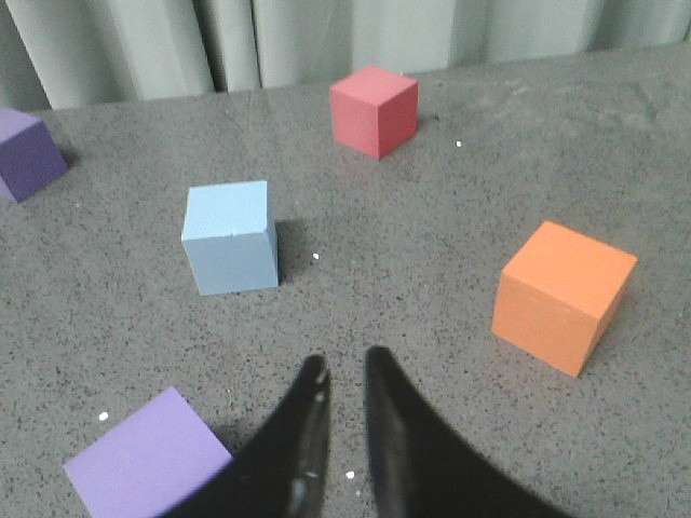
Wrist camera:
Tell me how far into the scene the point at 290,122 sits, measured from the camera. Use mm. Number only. 587
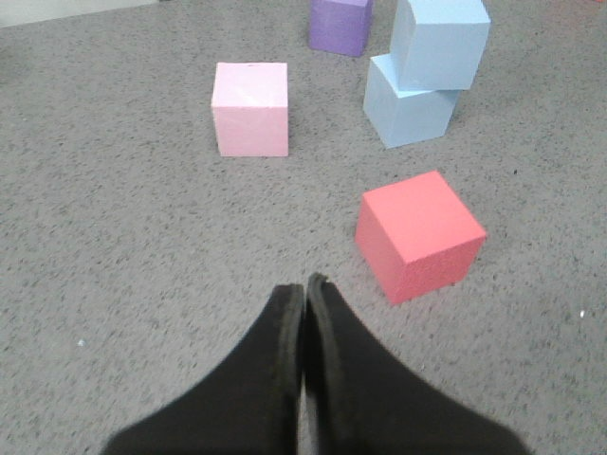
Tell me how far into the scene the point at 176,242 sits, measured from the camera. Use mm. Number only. 366
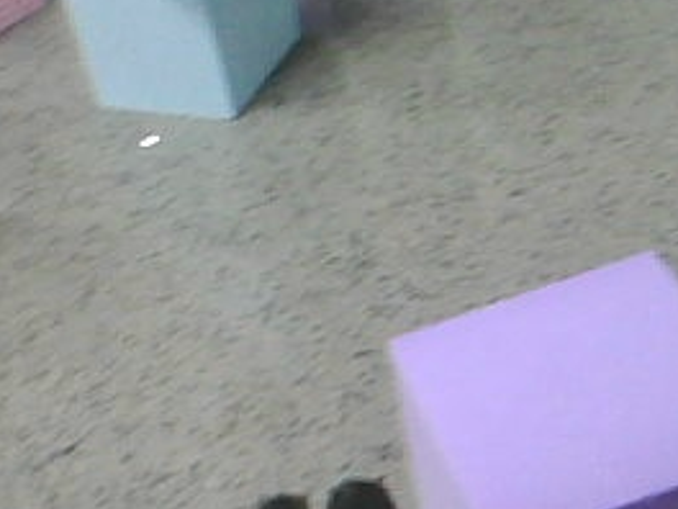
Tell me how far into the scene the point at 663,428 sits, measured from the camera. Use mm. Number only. 236
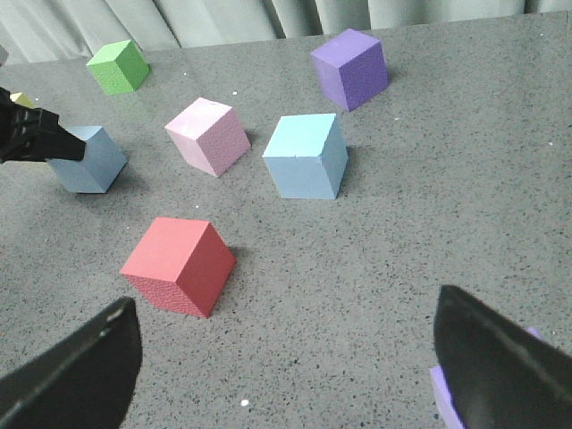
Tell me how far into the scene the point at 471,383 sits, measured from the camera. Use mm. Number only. 97
